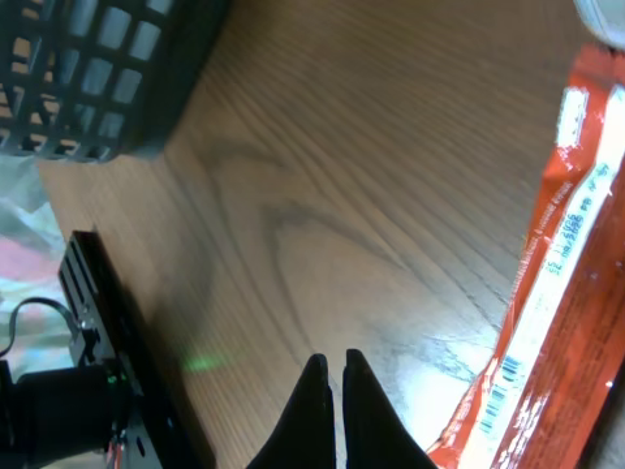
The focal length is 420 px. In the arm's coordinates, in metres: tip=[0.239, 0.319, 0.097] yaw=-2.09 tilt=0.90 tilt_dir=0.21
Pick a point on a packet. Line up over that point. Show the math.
Packet: at (591, 248)
Going straight down, the gripper lands at: (492, 356)
Gap right in the picture ≈ 0.043 m
Gap up in the picture ≈ 0.038 m
Picture right, in the arm's axes = (cos(yaw), sin(yaw)) = (cos(-2.09), sin(-2.09)) = (-0.496, -0.868)
Picture up, in the arm's axes = (-sin(yaw), cos(yaw)) = (0.868, -0.496)
Move = gap right * picture right + gap up * picture up = 0.043 * (-0.496, -0.868) + 0.038 * (0.868, -0.496) = (0.012, -0.056) m
New position = tip + move = (0.239, 0.319) + (0.012, -0.056) = (0.251, 0.263) m
Distance to move = sqrt(0.012^2 + (-0.056)^2) = 0.057 m
Lined up before moving (within 0.02 m)? 0.057 >= 0.02, so no
